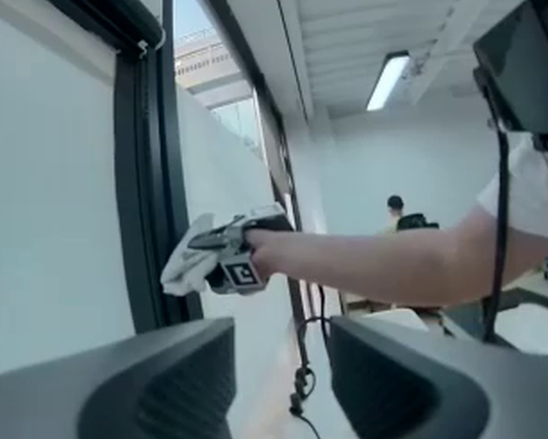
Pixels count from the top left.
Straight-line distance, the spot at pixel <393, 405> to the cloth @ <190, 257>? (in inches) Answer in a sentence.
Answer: The distance is about 14.6 inches.
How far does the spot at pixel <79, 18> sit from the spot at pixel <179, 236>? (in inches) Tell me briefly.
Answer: Looks like 15.5 inches.
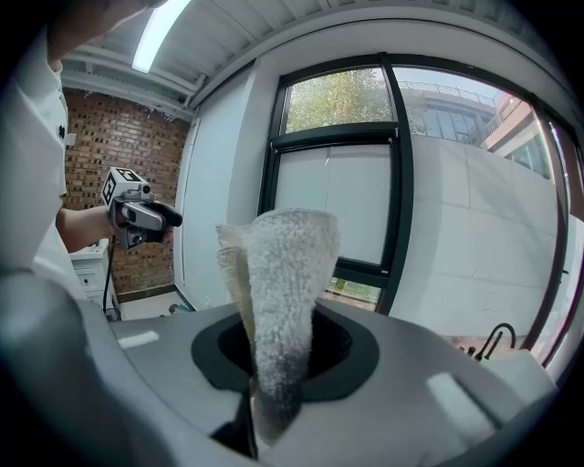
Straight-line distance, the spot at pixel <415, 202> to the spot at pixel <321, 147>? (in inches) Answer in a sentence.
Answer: The distance is about 23.5 inches.
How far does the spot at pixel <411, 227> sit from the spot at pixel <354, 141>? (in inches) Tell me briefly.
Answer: Looks like 20.9 inches.
